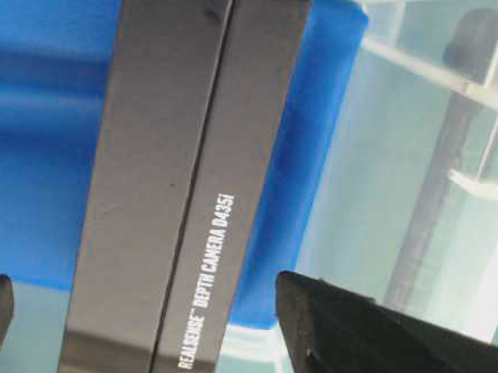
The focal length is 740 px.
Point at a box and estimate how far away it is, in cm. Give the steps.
Location: (172, 199)
Edges: (92, 179), (255, 212)
Size in the image = sqrt((255 - 92)^2 + (212 - 179)^2) = 166 px
Real size ≈ 5.2 cm
Distance = focal length * real size / size in the image = 740 * 5.2 / 166 = 23.2 cm
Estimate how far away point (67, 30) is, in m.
0.291
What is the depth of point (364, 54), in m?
0.290
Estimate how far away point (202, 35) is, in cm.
21.2
